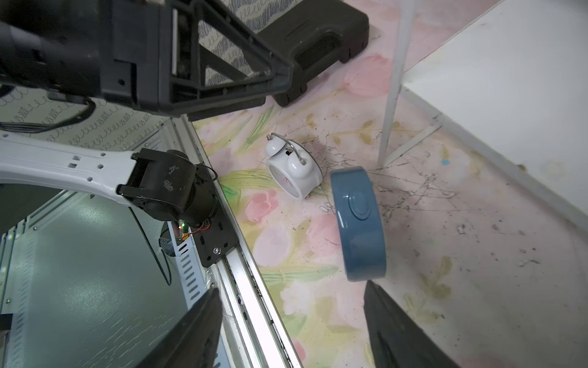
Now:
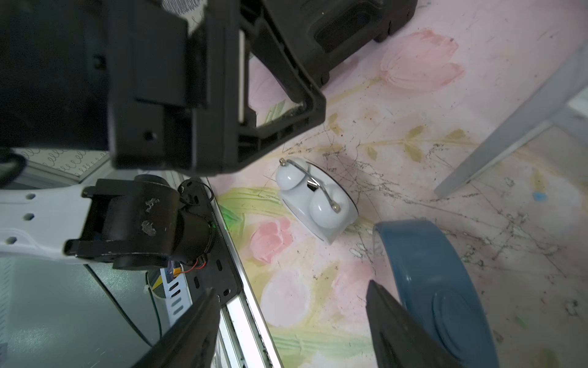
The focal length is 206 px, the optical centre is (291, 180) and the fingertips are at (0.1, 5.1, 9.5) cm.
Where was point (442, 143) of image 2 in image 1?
[385, 131]
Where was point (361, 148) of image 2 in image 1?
[329, 137]
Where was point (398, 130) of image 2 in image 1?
[356, 123]
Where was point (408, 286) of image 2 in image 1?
[341, 202]
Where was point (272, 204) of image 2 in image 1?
[262, 180]
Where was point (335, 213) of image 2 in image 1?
[302, 165]
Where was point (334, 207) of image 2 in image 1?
[301, 160]
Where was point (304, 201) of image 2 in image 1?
[283, 162]
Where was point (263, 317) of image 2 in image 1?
[255, 261]
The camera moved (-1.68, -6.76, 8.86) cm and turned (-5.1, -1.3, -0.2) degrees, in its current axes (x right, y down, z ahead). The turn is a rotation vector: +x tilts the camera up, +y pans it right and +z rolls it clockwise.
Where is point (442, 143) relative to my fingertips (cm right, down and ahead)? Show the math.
Same point in image 1: (385, 131)
Lens distortion: small
Without the rotation = (385, 131) rotated by (5.1, 1.3, 0.2) degrees = (393, 111)
Shift in x = 393 − 442 = -49 px
Pixels from centre = 393 − 291 = 102 px
Depth = (focal length × move right − pixels from centre × move ahead) / shift = (206 × (-1.68) − 102 × 8.86) / (-49) = (-346.08 − 903.72) / (-49) = -1249.8 / (-49) = 25.5 cm
Right of the camera ≈ 18.8 cm
Down from the camera ≈ -4.2 cm
Offset = (right, down, depth) − fingertips = (18.8, -4.2, 25.5) − (0.1, 5.1, 9.5) = (18.7, -9.3, 16.0) cm
Between the fingers? no
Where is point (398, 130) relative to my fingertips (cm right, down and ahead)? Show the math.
Same point in image 1: (356, 123)
Lens distortion: small
Without the rotation = (356, 123) rotated by (5.1, 1.3, 0.2) degrees = (363, 102)
Shift in x = 363 − 398 = -35 px
Pixels from centre = 363 − 291 = 72 px
Depth = (focal length × move right − pixels from centre × move ahead) / shift = (206 × (-1.68) − 72 × 8.86) / (-35) = (-346.08 − 637.92) / (-35) = -984 / (-35) = 28.1 cm
Right of the camera ≈ 14.7 cm
Down from the camera ≈ -6.3 cm
Offset = (right, down, depth) − fingertips = (14.7, -6.3, 28.1) − (0.1, 5.1, 9.5) = (14.6, -11.4, 18.6) cm
Between the fingers? no
